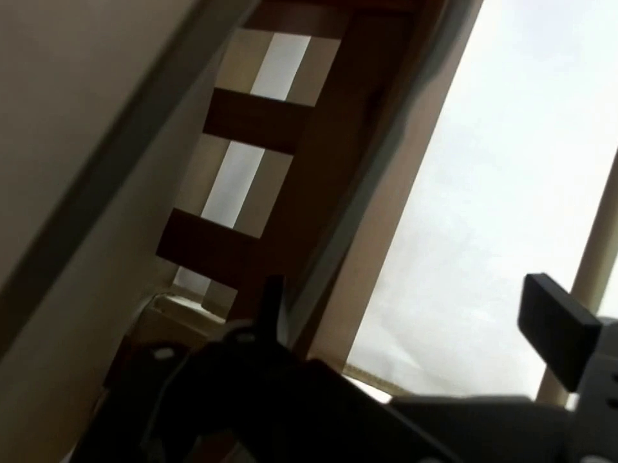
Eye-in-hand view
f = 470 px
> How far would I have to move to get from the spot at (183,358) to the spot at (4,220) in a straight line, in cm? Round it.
approximately 16 centimetres
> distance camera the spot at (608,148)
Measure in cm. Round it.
approximately 31 centimetres
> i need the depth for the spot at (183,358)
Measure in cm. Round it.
approximately 11 centimetres
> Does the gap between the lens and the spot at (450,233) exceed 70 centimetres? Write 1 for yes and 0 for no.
0
